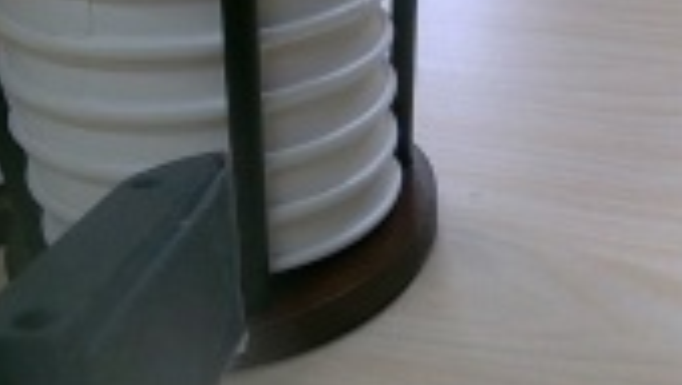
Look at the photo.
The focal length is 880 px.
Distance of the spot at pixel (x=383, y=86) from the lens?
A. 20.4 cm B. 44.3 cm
A.
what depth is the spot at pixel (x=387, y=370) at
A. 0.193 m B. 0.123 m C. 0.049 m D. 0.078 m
A.
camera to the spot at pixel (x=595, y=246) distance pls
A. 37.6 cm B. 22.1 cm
B.
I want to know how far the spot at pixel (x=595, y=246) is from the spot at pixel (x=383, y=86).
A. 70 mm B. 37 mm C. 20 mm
A.
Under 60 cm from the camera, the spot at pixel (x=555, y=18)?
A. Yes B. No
A.
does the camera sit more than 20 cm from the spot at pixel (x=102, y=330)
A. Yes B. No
B.
